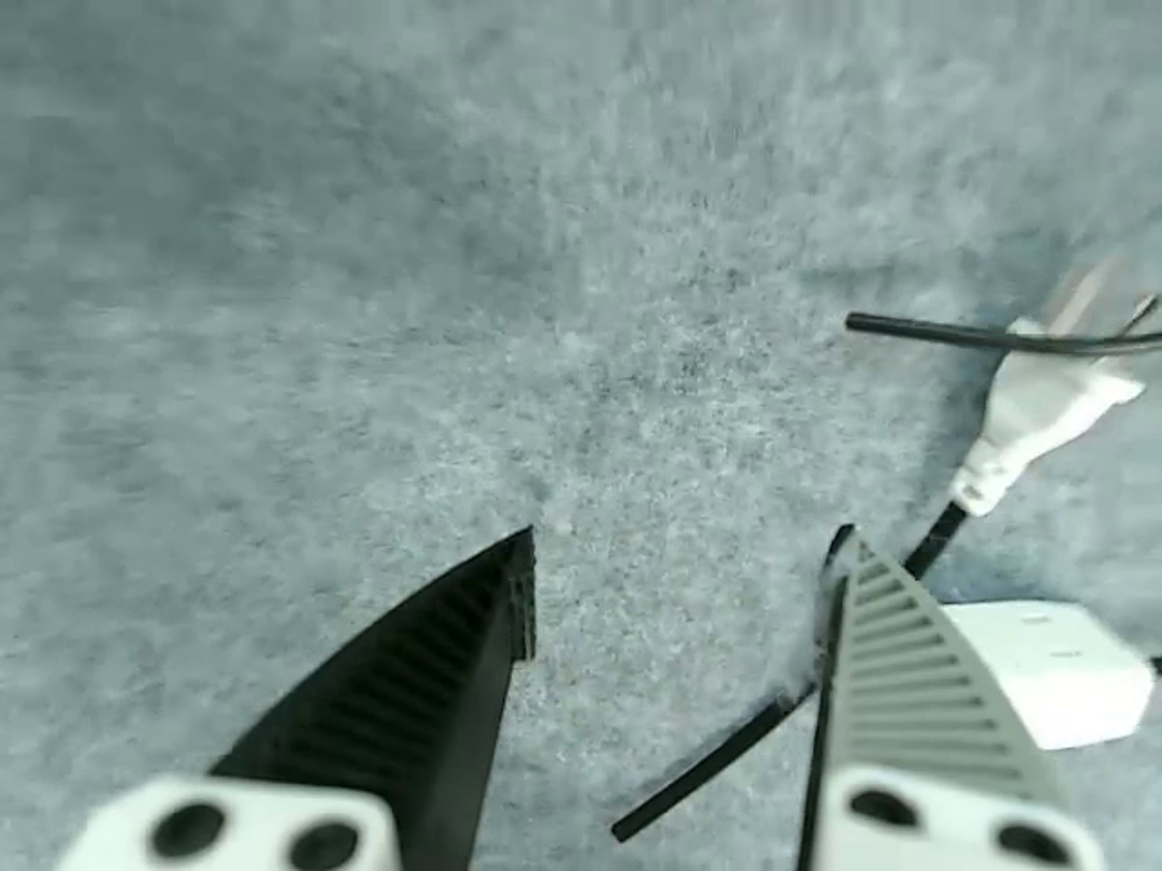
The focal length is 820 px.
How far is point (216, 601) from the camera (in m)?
0.20
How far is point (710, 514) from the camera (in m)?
0.19
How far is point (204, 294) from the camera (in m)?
0.17
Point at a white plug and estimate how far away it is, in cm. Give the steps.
Position in the image: (1046, 398)
Endpoints: (997, 376), (1054, 449)
Apparent size = sqrt((1054 - 997)**2 + (449 - 376)**2) = 93 px
Actual size ~ 1.8 cm
Distance from the camera = focal length * actual size / apparent size = 820 * 1.8 / 93 = 15.9 cm
